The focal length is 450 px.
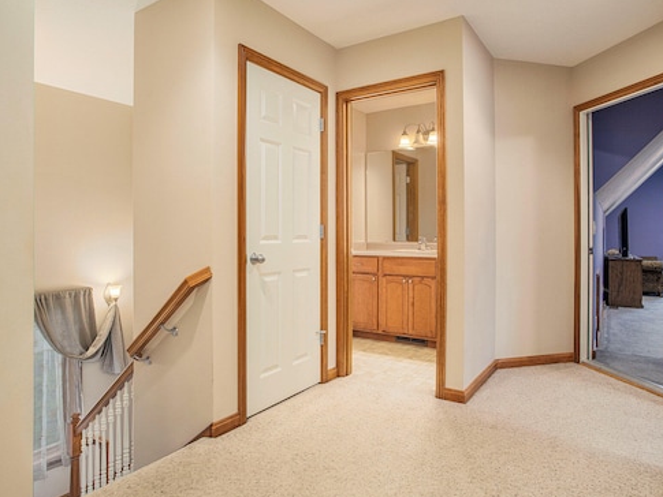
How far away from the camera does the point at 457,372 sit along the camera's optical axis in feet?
9.08

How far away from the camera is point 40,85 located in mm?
4076

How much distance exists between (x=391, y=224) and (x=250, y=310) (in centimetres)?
264

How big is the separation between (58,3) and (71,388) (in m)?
3.41

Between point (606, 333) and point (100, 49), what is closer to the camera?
point (100, 49)

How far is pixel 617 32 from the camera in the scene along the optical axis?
288cm

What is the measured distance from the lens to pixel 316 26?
2.87 meters

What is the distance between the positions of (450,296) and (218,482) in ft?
5.42

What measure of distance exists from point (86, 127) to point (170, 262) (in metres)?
2.77

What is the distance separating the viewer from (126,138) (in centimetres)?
465

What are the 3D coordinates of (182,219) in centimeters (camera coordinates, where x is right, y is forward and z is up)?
(-79, 241, 16)

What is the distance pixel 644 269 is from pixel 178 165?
27.5 ft

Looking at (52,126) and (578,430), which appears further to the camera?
(52,126)

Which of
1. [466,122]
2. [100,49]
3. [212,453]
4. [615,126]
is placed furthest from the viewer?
[615,126]

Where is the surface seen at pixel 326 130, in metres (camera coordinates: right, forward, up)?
(-0.03, 3.10, 0.82)

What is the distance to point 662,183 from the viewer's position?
28.7ft

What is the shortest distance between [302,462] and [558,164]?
2931 millimetres

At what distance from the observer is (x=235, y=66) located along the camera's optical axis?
241cm

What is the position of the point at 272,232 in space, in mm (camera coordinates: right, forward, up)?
(-348, 2691, 95)

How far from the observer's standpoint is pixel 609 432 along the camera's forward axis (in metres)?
2.33

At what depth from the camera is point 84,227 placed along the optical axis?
14.6ft

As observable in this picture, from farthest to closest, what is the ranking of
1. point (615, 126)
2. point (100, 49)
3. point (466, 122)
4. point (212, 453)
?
point (615, 126) → point (100, 49) → point (466, 122) → point (212, 453)
